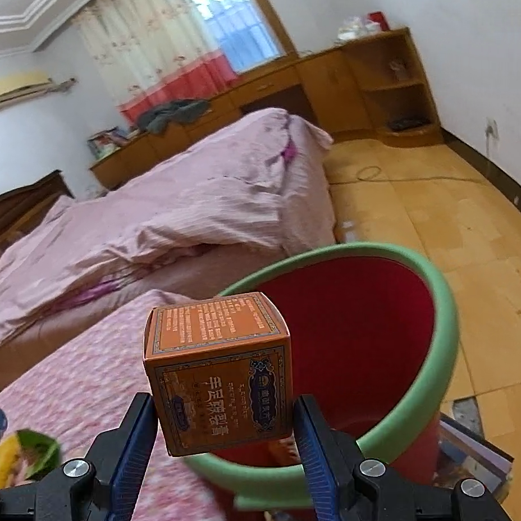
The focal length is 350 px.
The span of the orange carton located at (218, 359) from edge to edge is 1.7 inches.
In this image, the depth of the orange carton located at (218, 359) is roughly 4.0 inches.
